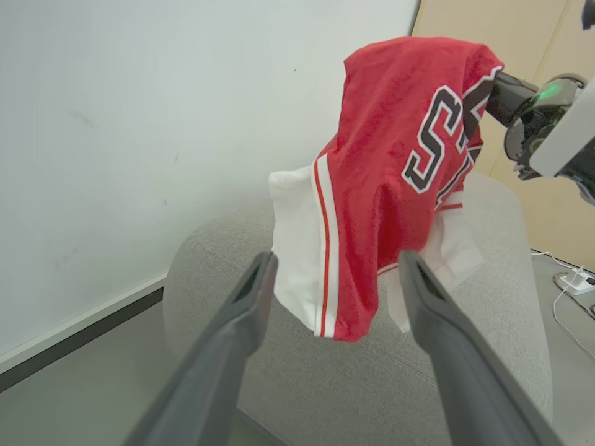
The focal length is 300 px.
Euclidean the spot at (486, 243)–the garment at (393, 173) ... 45 centimetres
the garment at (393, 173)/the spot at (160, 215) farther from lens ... the spot at (160, 215)
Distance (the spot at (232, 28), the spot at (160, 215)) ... 43 centimetres
